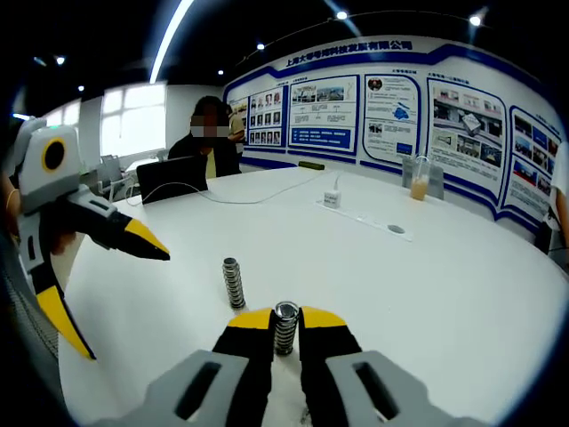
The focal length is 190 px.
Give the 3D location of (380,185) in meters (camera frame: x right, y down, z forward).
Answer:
(0.428, -0.160, 0.784)

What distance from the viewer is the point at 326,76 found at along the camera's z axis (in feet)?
6.41

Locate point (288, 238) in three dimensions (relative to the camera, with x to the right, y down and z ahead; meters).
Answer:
(0.001, 0.031, 0.311)

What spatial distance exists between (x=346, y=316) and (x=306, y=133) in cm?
274.9

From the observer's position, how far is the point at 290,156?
2.92 meters

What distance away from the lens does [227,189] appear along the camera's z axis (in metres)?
0.57

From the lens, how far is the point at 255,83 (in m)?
2.95

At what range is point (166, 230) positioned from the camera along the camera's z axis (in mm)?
306

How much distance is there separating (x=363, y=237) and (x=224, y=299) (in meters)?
0.26

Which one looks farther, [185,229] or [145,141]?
[145,141]

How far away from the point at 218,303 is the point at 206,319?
25 mm

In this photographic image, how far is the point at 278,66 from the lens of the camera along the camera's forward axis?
95.77 inches

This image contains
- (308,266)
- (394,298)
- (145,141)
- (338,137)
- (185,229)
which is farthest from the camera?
(145,141)

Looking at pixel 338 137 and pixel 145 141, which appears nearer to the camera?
pixel 338 137

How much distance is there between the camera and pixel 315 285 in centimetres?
21.0

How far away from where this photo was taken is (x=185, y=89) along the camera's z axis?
319.6 cm

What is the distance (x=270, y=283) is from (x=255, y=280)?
19 millimetres

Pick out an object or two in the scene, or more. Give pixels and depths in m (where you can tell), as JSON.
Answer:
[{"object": "white power strip", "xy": [356, 217], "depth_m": 0.408}, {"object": "cup", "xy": [420, 187], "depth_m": 0.584}, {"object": "person", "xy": [209, 132]}]
